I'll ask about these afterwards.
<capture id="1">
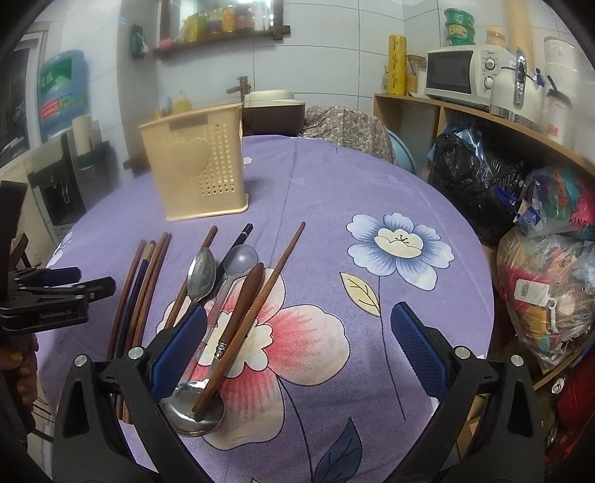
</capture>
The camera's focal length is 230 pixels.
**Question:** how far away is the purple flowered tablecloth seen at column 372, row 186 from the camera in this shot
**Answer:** 396 mm

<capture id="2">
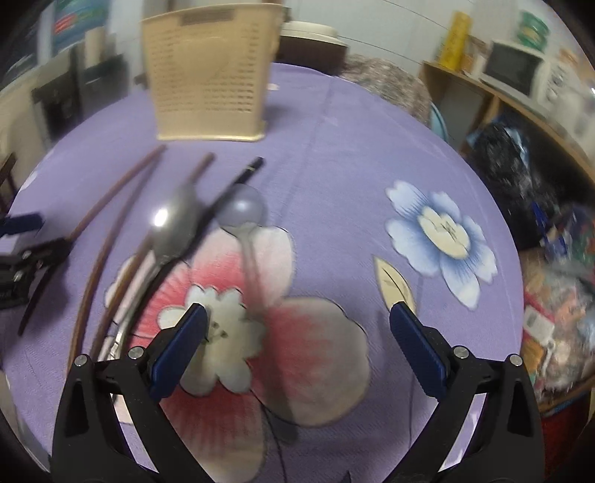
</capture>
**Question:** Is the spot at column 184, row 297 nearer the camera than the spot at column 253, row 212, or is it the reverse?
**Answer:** The spot at column 184, row 297

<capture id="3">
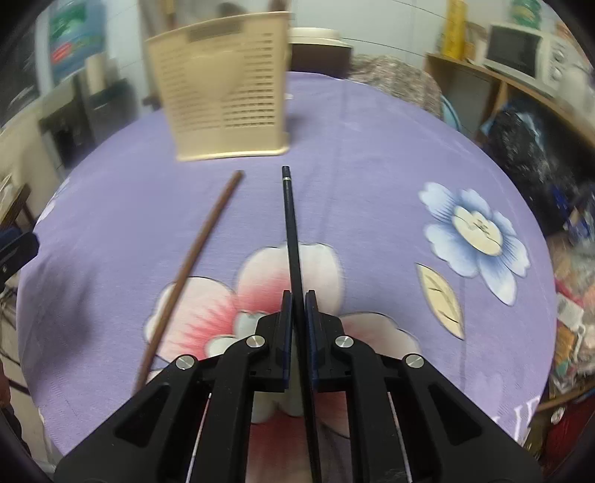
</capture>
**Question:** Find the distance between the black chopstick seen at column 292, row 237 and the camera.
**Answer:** 159 mm

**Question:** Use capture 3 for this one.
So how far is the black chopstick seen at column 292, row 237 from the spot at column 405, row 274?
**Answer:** 82 mm

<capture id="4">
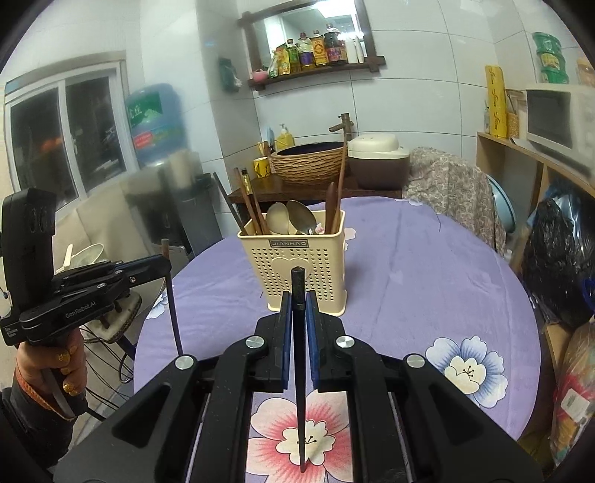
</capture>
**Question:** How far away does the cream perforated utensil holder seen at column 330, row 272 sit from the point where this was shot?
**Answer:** 305 mm

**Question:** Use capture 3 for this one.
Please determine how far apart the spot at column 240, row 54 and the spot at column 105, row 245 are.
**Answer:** 210 mm

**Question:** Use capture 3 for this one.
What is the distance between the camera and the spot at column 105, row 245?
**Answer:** 154 mm

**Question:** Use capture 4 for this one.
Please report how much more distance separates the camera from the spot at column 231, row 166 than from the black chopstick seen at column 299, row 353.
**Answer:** 984 mm

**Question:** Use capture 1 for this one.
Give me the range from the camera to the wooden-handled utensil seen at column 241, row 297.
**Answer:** 194 mm

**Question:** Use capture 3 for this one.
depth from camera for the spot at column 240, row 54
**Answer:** 148 mm

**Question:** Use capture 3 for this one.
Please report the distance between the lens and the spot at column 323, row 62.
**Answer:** 564 mm

